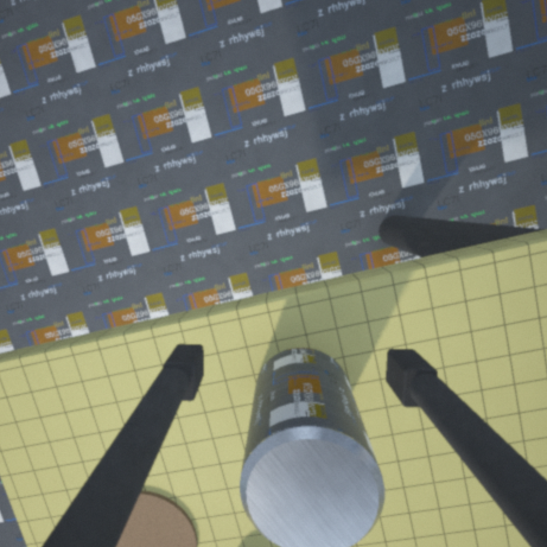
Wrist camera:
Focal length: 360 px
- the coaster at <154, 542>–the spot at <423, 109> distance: 1117 millimetres
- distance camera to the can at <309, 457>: 182 millimetres
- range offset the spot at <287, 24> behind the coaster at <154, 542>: 668 millimetres
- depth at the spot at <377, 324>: 283 millimetres
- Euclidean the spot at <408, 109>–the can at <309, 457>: 1068 millimetres
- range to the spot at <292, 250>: 1109 millimetres
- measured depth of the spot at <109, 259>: 1131 millimetres
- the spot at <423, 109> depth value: 1024 millimetres
